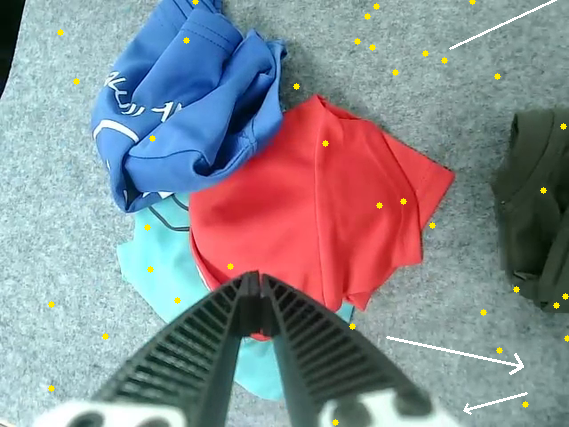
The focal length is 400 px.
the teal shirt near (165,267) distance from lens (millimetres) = 275
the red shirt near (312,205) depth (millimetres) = 232
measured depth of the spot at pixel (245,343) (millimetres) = 271
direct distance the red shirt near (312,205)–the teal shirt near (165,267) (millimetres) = 114
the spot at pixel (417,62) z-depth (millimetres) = 284
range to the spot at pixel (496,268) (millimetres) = 264
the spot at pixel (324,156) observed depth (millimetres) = 246
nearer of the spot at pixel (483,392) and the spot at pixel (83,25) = spot at pixel (483,392)
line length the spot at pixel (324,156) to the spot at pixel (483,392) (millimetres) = 184
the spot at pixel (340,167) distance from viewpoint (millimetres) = 247
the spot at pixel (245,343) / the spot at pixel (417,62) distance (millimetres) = 228
